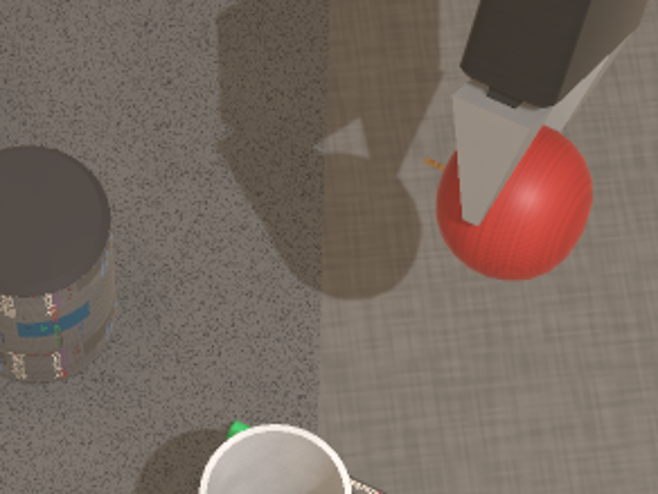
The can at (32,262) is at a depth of 99.2 cm.
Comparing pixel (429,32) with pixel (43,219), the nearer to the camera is pixel (43,219).
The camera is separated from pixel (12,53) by 116.1 cm.
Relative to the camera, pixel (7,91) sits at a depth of 115.2 cm.
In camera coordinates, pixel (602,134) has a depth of 116.2 cm.
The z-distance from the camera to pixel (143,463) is 107.2 cm.
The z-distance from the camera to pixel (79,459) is 107.1 cm.
